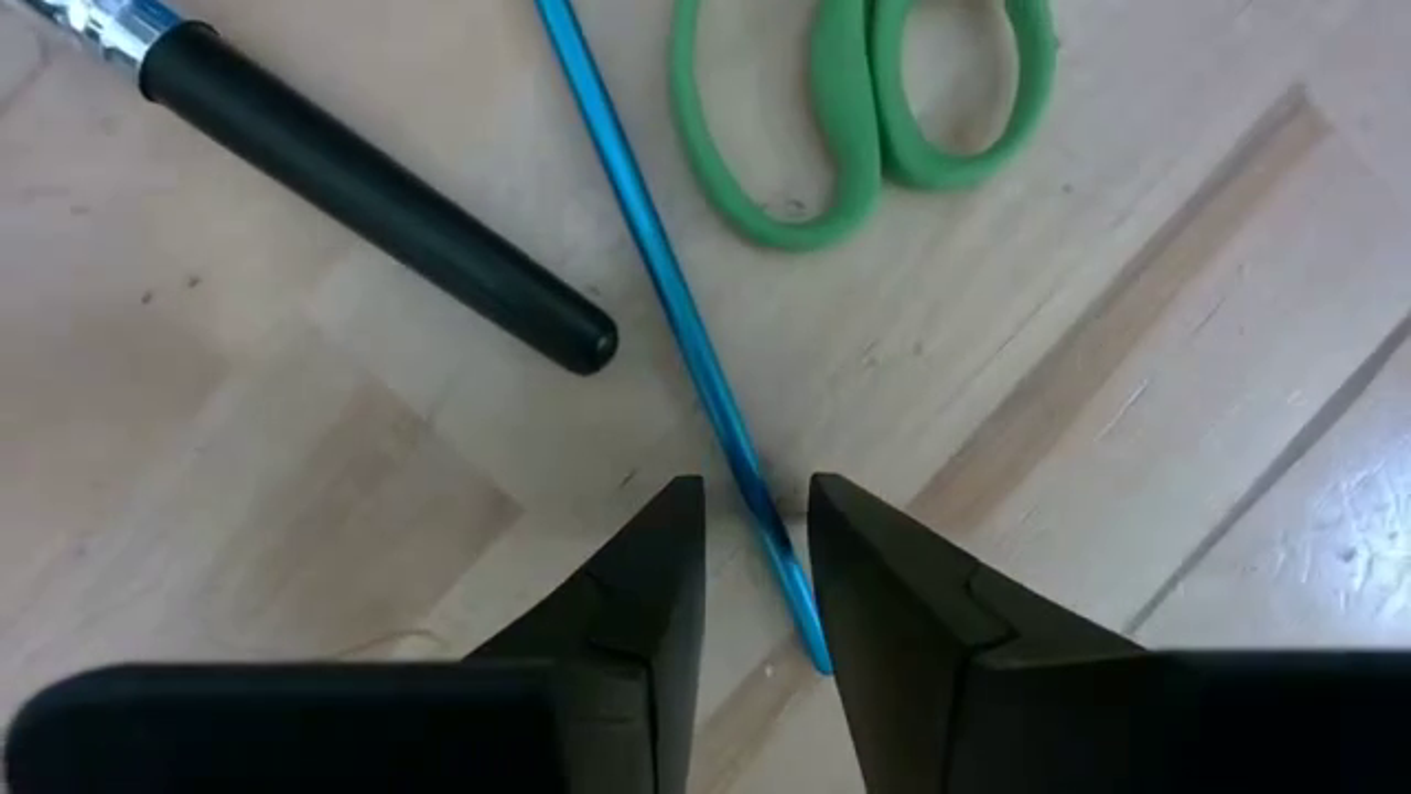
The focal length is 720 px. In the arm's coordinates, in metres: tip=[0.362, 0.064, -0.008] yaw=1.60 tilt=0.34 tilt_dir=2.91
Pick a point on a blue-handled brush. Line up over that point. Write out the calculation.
Blue-handled brush: at (673, 312)
Spot straight below the gripper: (768, 521)
Gap right in the image ≈ -0.015 m
Gap up in the image ≈ 0.031 m
Image right, in the arm's axes = (cos(yaw), sin(yaw)) = (cos(1.60), sin(1.60)) = (-0.029, 1.000)
Image up, in the arm's axes = (-sin(yaw), cos(yaw)) = (-1.000, -0.029)
Move = gap right × image right + gap up × image up = -0.015 × (-0.029, 1.000) + 0.031 × (-1.000, -0.029) = (-0.031, -0.016) m
Goal = tip + move = (0.362, 0.064) + (-0.031, -0.016) = (0.331, 0.048) m
Length of the move = √((-0.031)² + (-0.016)²) = 0.035 m
Lined up before the move (within 0.02 m)? 0.035 ≥ 0.02, so no
